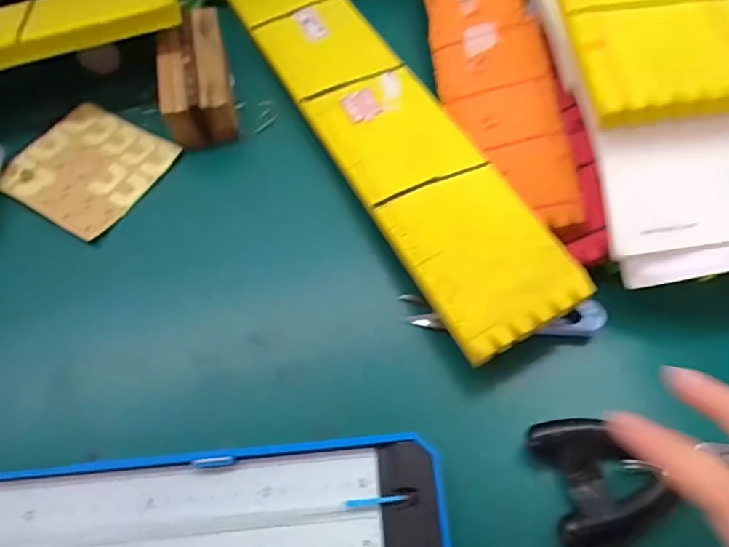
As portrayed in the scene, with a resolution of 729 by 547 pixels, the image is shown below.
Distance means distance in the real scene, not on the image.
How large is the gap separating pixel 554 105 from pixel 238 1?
23.4cm

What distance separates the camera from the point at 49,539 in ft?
0.709

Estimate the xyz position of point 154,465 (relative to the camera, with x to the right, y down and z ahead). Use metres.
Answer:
(-0.096, 0.088, 0.229)

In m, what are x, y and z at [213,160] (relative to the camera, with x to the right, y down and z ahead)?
(-0.096, -0.072, 0.323)

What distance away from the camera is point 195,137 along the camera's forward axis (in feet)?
1.012

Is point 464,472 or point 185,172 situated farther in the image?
point 185,172

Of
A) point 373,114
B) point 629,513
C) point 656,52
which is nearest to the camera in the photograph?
point 629,513

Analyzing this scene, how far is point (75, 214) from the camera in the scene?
0.991 feet

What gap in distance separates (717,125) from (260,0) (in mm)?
300

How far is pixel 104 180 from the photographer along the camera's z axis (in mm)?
312

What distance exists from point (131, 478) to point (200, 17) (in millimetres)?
284

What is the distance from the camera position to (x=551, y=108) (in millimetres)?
288

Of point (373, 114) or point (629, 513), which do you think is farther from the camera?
point (373, 114)

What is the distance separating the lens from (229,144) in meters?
0.325

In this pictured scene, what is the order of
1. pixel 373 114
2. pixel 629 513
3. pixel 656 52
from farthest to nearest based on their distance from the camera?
1. pixel 373 114
2. pixel 656 52
3. pixel 629 513

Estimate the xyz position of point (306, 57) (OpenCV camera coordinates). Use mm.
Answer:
(-37, -139, 327)

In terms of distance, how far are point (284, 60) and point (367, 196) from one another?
122 mm

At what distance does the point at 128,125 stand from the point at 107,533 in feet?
0.794

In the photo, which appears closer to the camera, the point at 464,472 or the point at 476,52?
the point at 464,472

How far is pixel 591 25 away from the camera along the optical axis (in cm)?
25.8

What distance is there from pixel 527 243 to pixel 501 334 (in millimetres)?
49

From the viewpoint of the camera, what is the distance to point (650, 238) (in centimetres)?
23.7

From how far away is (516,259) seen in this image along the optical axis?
241 millimetres
